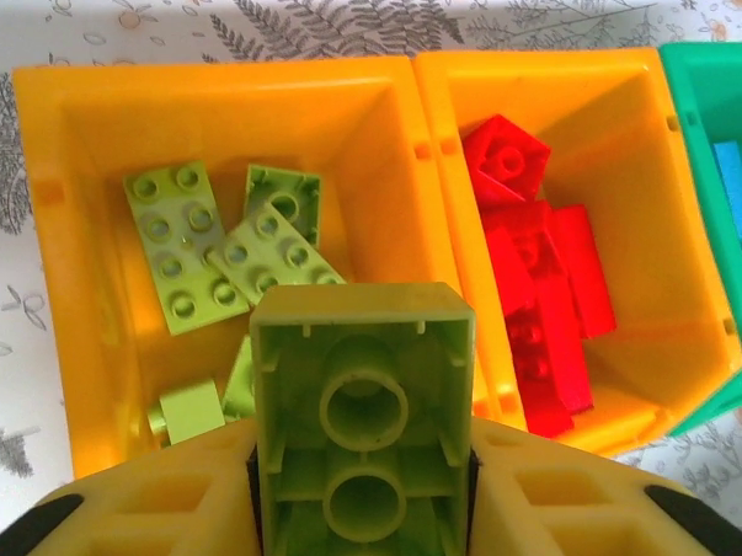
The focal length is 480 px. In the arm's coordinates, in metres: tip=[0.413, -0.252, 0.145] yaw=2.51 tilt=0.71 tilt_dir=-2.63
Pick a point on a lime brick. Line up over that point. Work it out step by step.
Lime brick: at (311, 374)
Spot straight below the gripper: (361, 439)
Error right in the picture ~ -0.014 m
Error up in the picture ~ 0.014 m
Picture right, in the arm's axes = (cos(yaw), sin(yaw)) = (cos(2.51), sin(2.51)) = (-0.807, 0.590)
Picture up, in the arm's axes = (-sin(yaw), cos(yaw)) = (-0.590, -0.807)
Move = error right * picture right + error up * picture up = -0.014 * (-0.807, 0.590) + 0.014 * (-0.590, -0.807) = (0.003, -0.020) m
Goal = tip + move = (0.413, -0.252) + (0.003, -0.020) = (0.416, -0.272) m
Distance to move = sqrt(0.003**2 + (-0.020)**2) = 0.02022 m
Lined up to begin with (within 0.02 m)? 0.02022 >= 0.02, so no
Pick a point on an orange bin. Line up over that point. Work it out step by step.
Orange bin: at (213, 76)
Spot straight below the gripper: (361, 439)
Error right in the picture ~ -0.029 m
Error up in the picture ~ 0.098 m
Picture right, in the arm's axes = (cos(yaw), sin(yaw)) = (cos(2.51), sin(2.51)) = (-0.807, 0.590)
Picture up, in the arm's axes = (-sin(yaw), cos(yaw)) = (-0.590, -0.807)
Move = error right * picture right + error up * picture up = -0.029 * (-0.807, 0.590) + 0.098 * (-0.590, -0.807) = (-0.034, -0.096) m
Goal = tip + move = (0.413, -0.252) + (-0.034, -0.096) = (0.379, -0.348) m
Distance to move = sqrt((-0.034)**2 + (-0.096)**2) = 0.102 m
Lined up to begin with (within 0.02 m)? 0.102 >= 0.02, so no
